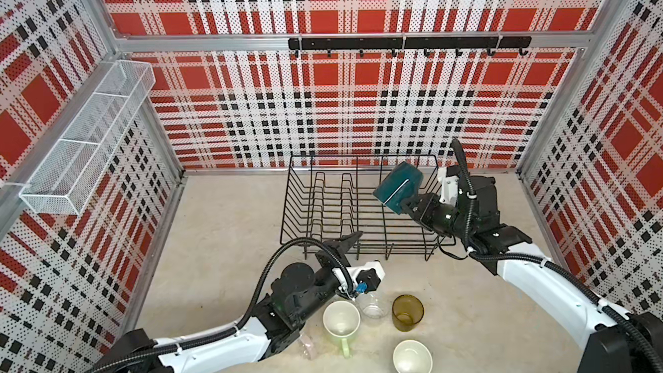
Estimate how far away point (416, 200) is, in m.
0.800
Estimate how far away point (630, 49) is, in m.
0.825
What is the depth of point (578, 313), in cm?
46.9
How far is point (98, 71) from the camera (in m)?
0.852
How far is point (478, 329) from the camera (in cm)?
89.2
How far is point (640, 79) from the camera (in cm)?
79.7
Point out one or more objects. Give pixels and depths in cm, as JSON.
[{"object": "amber glass cup", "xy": [408, 311], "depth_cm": 90.1}, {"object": "white grey-handled mug", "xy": [413, 360], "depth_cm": 85.1}]
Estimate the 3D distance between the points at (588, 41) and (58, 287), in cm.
133.8
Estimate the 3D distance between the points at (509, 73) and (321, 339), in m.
0.865
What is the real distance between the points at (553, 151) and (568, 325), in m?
0.796
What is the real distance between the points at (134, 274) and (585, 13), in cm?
135.5
